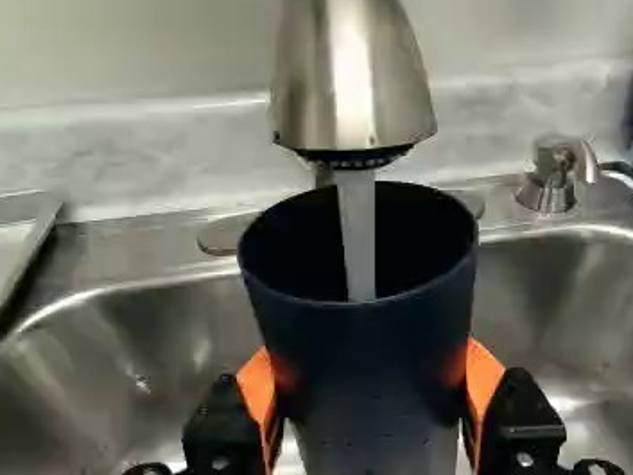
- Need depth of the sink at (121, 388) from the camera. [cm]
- Approx. 38.1cm.
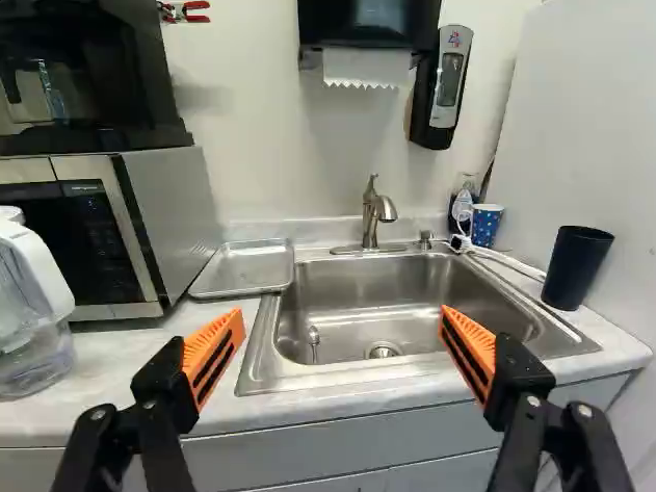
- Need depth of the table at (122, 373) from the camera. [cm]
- Approx. 39.8cm.
